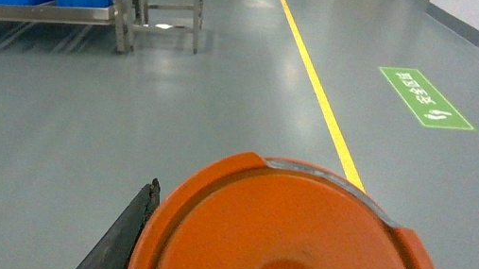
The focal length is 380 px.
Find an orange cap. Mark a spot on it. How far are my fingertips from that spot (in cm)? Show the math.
Where the fingertips would meet: pixel (231, 194), depth ≈ 10.1 cm
Orange cap: pixel (275, 251), depth ≈ 6.8 cm
Ahead = object depth - fingertip depth = 6.8 - 10.1 = -3.3 cm
Right of the fingertips ≈ 0.5 cm
Down from the fingertips ≈ 0.3 cm
Distance = sqrt(ahead^2 + right^2 + down^2) = sqrt((-3.3)^2 + 0.5^2 + 0.3^2) = 3.4 cm
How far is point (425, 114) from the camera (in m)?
2.133
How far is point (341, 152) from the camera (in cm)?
179.7
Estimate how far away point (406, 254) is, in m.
0.067
